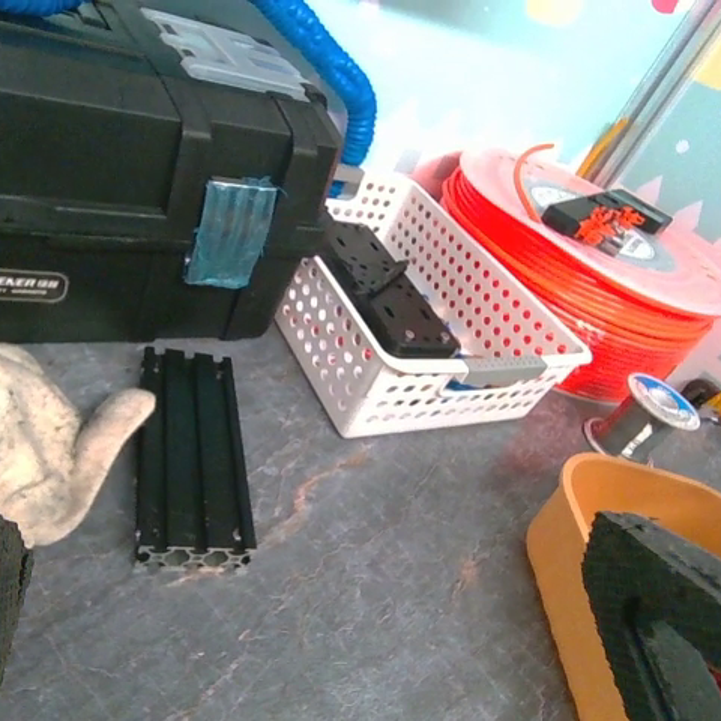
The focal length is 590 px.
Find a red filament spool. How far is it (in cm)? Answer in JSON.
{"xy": [600, 256], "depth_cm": 53.3}
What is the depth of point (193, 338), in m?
0.45
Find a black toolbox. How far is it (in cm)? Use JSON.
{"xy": [44, 165], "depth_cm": 30.9}
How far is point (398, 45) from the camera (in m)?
0.58
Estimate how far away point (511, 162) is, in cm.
67.1
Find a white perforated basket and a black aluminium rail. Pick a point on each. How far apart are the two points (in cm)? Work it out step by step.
White perforated basket: at (419, 323), depth: about 51.7 cm
Black aluminium rail: at (191, 451), depth: about 34.3 cm
Offset across the image: about 18.8 cm
Depth offset = 51.7 - 34.3 = 17.4 cm
Straight-line distance = sqrt(offset across the image^2 + depth offset^2) = sqrt(18.8^2 + 17.4^2) = 25.6 cm
